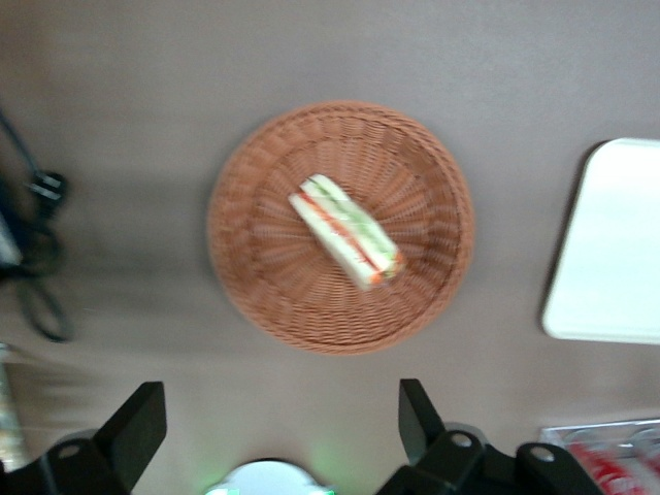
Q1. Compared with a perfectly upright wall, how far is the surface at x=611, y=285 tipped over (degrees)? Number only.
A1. 90

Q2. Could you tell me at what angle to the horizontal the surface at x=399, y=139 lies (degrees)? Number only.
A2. 60

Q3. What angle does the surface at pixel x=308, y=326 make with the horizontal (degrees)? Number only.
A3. 60

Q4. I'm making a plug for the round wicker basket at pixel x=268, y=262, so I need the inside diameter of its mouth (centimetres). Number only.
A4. 27.6

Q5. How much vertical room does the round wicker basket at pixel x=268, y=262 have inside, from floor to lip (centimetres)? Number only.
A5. 4.5

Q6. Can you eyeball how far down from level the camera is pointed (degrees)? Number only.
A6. 71

